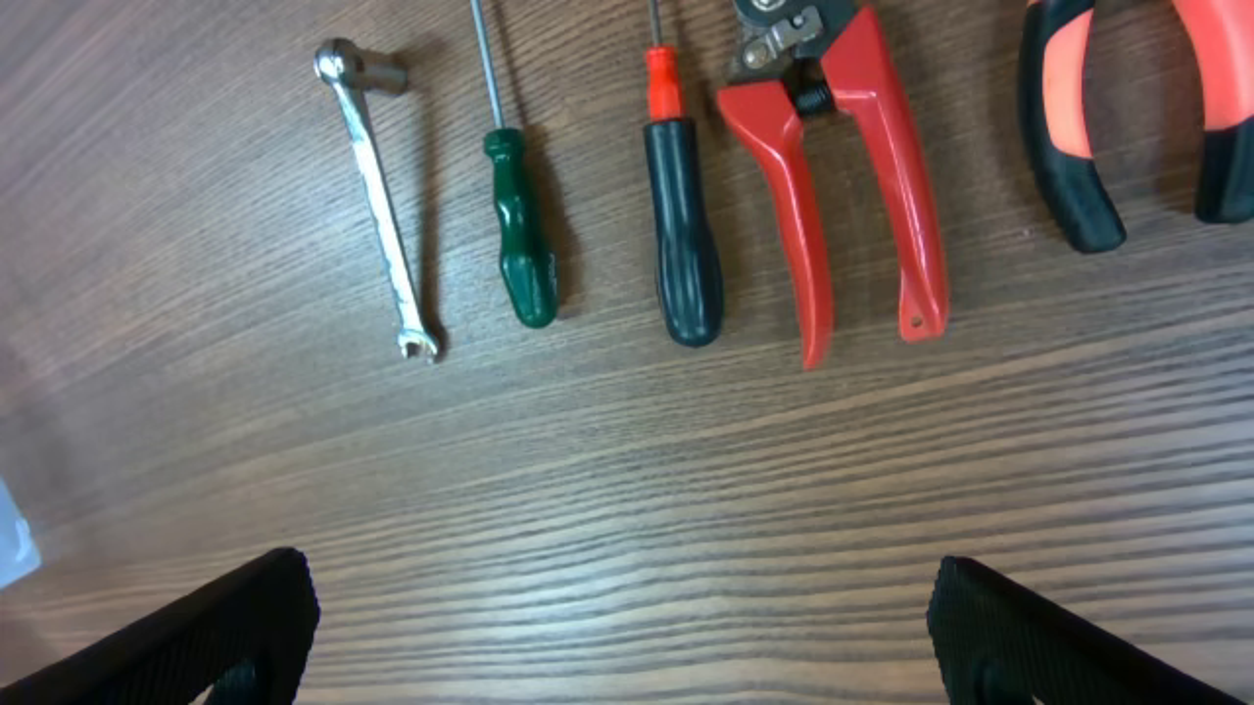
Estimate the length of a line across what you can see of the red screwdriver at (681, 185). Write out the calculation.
Real size ≈ 9.7 cm
Edges: (669, 46), (695, 345)
Size in pixels = sqrt((695 - 669)^2 + (345 - 46)^2) = 300 px
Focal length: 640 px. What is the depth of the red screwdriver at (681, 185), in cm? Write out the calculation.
Distance from the camera = focal length * real size / size in pixels = 640 * 9.7 / 300 = 20.7 cm
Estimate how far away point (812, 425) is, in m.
0.228
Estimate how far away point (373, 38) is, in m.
0.250
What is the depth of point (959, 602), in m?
0.088
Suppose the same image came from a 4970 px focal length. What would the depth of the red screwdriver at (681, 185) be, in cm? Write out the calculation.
Distance from the camera = focal length * real size / size in pixels = 4970 * 9.7 / 300 = 160.7 cm
